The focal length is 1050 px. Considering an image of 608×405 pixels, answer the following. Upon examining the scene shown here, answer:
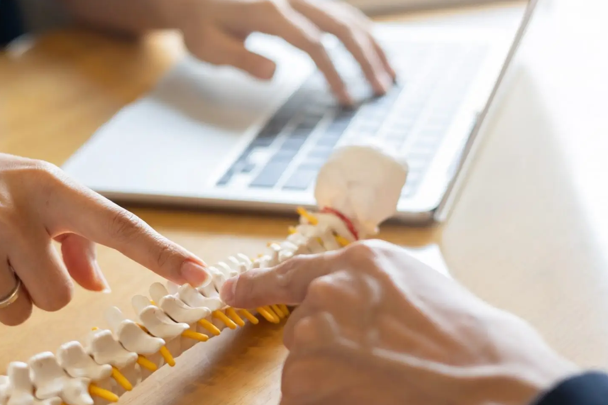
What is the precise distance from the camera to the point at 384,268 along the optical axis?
0.61 meters

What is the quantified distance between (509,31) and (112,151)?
51cm

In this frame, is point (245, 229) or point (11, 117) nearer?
point (245, 229)

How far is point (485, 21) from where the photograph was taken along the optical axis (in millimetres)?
1257

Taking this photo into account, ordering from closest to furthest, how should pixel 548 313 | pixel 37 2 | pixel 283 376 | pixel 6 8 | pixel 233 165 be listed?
pixel 283 376
pixel 548 313
pixel 233 165
pixel 6 8
pixel 37 2

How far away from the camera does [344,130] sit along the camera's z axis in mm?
988

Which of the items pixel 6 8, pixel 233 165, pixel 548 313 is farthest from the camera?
pixel 6 8

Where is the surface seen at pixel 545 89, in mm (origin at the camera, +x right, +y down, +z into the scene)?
(248, -117, 1098)

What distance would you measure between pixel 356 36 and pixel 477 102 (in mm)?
149

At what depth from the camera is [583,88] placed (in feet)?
3.60

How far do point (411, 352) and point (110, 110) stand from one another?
0.61 meters

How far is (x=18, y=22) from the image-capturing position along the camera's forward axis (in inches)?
58.2

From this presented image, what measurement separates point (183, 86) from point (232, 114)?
0.10 meters

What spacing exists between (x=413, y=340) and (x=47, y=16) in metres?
1.98

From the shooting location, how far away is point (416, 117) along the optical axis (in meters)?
1.01

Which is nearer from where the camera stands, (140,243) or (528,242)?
(140,243)

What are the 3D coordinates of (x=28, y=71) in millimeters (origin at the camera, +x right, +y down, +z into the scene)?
(-314, -149, 1188)

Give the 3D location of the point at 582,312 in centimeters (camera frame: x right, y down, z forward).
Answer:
(19, 8, 74)

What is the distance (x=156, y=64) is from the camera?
121 centimetres

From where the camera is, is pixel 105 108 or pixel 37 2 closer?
pixel 105 108

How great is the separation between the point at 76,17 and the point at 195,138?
0.44 metres

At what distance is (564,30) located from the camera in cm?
124

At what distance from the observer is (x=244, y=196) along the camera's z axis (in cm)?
87
